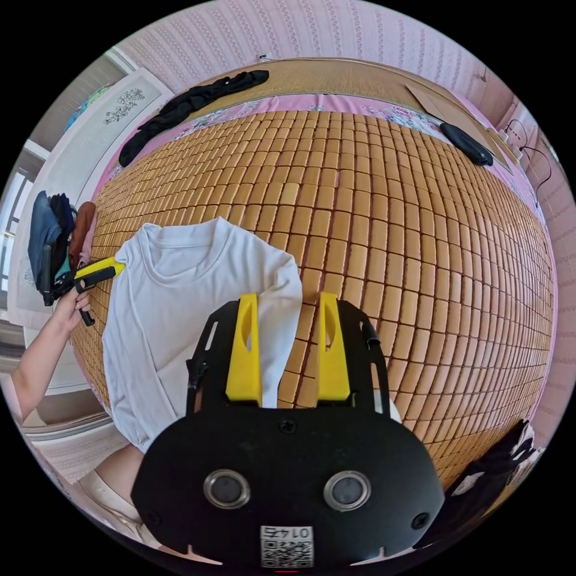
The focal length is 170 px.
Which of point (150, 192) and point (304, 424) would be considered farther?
point (150, 192)

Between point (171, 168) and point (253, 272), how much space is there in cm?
37.7

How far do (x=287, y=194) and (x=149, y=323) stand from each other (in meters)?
0.295

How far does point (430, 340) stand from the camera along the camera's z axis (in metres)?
0.151

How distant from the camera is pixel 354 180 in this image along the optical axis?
18.9cm

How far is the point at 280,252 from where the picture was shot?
18.6cm

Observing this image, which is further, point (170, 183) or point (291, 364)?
point (170, 183)

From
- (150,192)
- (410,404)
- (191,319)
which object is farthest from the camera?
(150,192)

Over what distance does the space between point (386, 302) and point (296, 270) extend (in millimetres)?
106

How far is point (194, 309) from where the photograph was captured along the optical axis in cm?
20.9

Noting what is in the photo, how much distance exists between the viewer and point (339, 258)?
0.182 metres

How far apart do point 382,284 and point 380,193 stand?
0.405 ft

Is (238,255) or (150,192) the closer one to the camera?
(238,255)

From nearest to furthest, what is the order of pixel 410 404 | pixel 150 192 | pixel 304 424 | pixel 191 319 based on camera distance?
pixel 304 424 → pixel 410 404 → pixel 191 319 → pixel 150 192

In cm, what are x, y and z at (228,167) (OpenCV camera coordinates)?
(-10.1, -22.0, 23.3)

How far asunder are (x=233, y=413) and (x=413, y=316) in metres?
0.197

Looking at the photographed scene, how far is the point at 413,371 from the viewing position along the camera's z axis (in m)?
0.151

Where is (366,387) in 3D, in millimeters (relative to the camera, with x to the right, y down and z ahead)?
(32, 38, 59)

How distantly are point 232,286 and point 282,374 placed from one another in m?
0.120

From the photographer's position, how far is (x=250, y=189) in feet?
0.712

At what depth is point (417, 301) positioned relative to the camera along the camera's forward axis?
16.0cm

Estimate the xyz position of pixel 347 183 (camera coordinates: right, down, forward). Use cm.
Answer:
(8.1, -15.0, 19.0)

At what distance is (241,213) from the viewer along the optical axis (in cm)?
21.4
